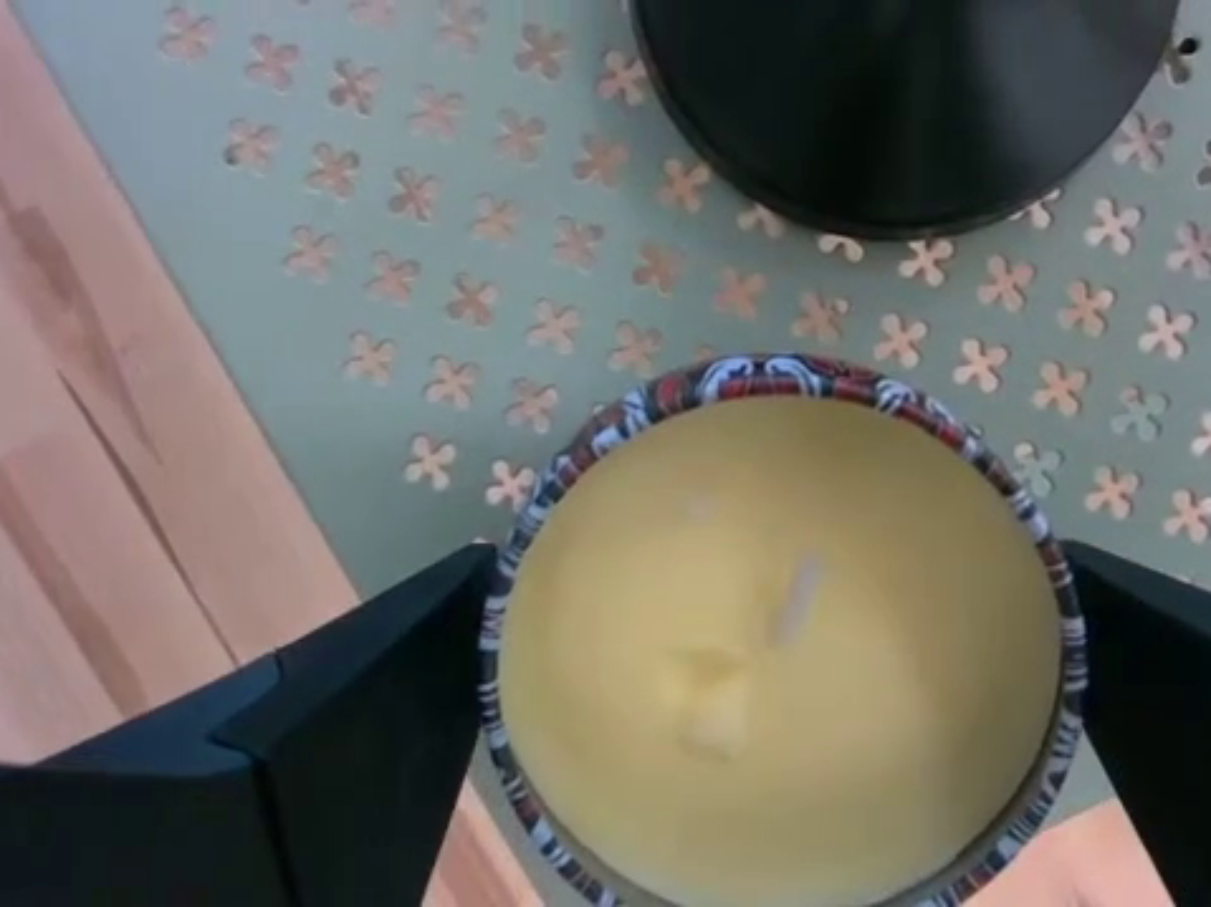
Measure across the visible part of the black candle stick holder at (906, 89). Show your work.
True size ≈ 5.4 cm
Opposite edges: (673, 118), (1121, 118)
Apparent size = 1121 - 673 = 448 px
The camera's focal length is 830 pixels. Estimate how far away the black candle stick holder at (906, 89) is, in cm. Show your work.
Distance from the camera = focal length * true size / apparent size = 830 * 5.4 / 448 = 10.0 cm
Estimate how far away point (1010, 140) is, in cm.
9.7
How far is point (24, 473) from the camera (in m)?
0.267
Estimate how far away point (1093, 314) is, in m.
0.109
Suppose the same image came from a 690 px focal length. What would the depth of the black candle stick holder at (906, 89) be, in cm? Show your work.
Distance from the camera = focal length * true size / apparent size = 690 * 5.4 / 448 = 8.3 cm
